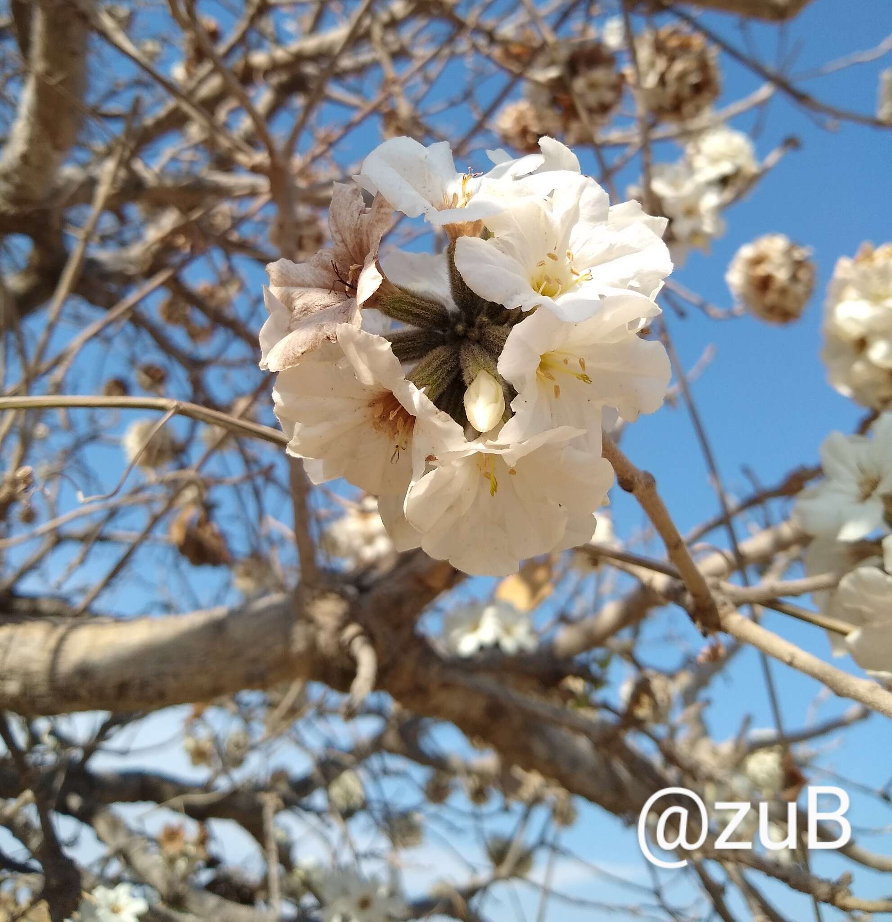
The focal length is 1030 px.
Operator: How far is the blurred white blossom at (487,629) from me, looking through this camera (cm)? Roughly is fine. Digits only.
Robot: 66
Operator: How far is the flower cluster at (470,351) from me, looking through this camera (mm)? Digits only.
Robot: 214
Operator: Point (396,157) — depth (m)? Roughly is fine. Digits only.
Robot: 0.21
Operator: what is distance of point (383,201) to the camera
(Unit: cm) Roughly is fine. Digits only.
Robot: 20
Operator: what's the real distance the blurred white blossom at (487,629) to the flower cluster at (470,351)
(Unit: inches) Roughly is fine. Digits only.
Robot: 18
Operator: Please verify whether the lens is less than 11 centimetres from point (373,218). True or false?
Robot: false
